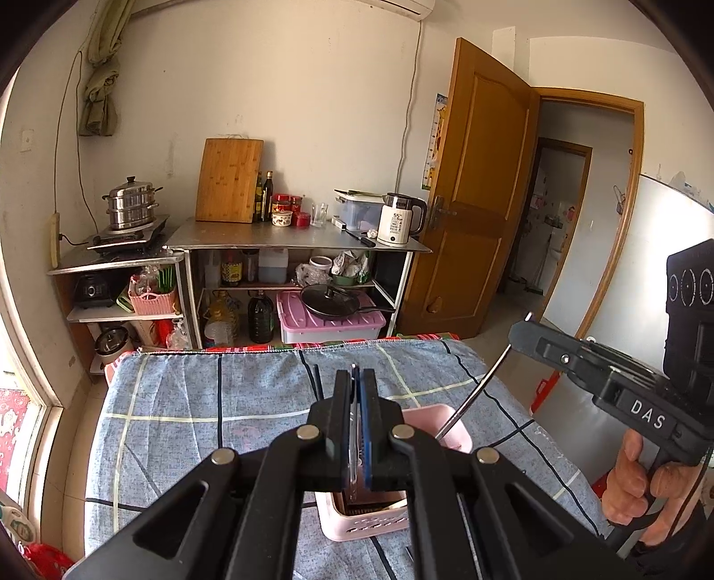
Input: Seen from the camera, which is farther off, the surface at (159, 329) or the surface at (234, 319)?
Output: The surface at (234, 319)
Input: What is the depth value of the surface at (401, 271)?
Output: 1.39 meters
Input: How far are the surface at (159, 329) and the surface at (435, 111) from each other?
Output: 2.08 meters
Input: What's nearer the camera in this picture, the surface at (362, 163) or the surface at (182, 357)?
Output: The surface at (182, 357)
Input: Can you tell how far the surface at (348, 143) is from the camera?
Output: 1.33 meters
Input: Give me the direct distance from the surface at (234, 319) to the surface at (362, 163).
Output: 1.15 meters
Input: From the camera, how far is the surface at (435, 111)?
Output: 1.37 meters
